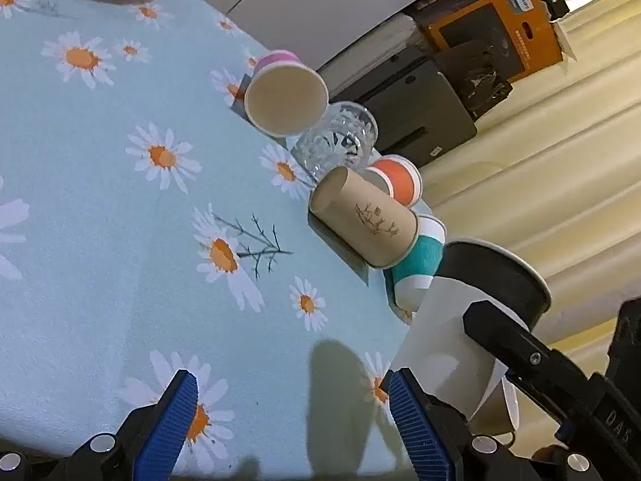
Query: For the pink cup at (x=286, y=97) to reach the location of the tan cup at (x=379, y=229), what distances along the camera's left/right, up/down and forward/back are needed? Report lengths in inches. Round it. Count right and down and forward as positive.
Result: 3, 5, 1
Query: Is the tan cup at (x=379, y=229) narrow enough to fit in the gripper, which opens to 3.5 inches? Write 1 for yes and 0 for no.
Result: 1
